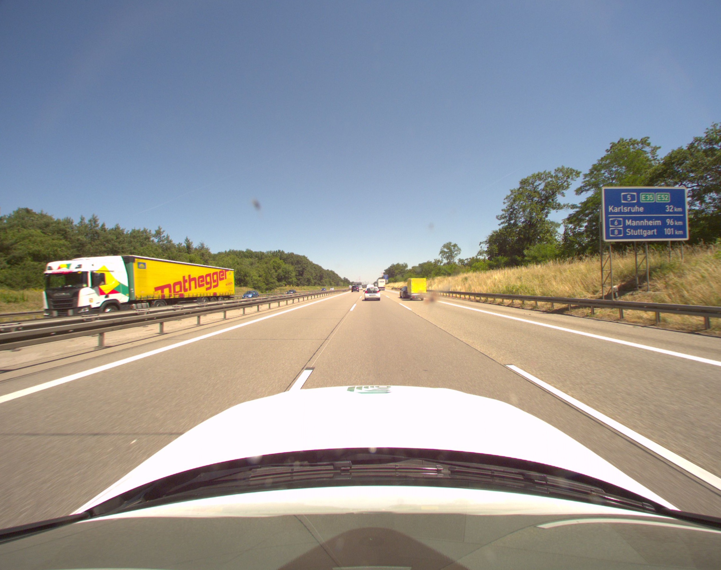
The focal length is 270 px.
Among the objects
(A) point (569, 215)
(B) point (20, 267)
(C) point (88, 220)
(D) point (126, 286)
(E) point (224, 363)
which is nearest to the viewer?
(E) point (224, 363)

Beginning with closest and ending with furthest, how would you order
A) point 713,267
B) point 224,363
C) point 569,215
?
point 224,363 → point 713,267 → point 569,215

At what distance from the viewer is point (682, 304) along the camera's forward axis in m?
10.1

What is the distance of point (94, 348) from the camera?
6.99 metres

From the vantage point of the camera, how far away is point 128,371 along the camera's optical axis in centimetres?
504

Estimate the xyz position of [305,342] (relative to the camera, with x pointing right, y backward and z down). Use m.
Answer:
(-1.66, -7.41, 1.60)

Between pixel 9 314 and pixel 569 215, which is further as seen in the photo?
pixel 569 215

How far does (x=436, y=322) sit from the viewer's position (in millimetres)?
11044

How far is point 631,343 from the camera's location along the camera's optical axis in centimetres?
685

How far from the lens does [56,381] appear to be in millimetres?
4458

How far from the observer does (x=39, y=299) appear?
78.5 ft

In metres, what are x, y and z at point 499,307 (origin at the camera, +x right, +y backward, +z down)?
(9.10, -18.34, 1.60)

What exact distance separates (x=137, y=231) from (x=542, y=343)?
74930mm

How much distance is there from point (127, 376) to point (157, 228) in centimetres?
7635

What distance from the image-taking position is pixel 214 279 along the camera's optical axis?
27.0m

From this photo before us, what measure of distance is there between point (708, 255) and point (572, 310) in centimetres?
528

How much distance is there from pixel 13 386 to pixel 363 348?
6009 mm

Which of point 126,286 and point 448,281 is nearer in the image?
point 126,286

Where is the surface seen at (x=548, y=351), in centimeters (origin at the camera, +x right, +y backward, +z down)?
(410, -605, 151)

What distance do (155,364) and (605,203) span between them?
17.8 meters

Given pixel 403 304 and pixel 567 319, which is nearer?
pixel 567 319

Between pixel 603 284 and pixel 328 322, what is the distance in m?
15.6

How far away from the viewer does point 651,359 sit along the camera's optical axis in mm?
5305
